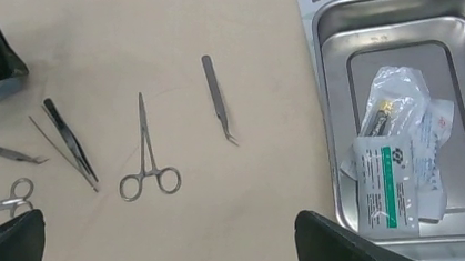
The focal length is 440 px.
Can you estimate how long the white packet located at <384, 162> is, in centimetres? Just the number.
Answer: 9.0
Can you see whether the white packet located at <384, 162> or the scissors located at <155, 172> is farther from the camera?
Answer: scissors
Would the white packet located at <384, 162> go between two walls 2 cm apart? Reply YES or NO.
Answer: NO
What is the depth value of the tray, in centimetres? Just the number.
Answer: 42.4
